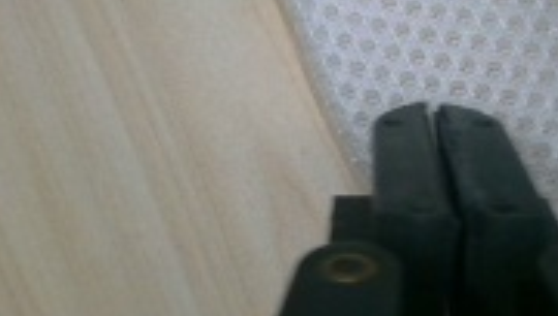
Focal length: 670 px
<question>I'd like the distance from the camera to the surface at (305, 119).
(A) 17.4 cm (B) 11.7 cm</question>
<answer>B</answer>
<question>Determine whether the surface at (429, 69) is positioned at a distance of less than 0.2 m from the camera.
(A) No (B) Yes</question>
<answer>B</answer>
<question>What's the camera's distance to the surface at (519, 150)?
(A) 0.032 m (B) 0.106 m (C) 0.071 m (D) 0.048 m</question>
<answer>B</answer>
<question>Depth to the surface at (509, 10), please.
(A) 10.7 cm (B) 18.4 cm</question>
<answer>A</answer>
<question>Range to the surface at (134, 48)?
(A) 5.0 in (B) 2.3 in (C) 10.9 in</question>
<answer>A</answer>
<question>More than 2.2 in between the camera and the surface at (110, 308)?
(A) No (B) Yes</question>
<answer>B</answer>
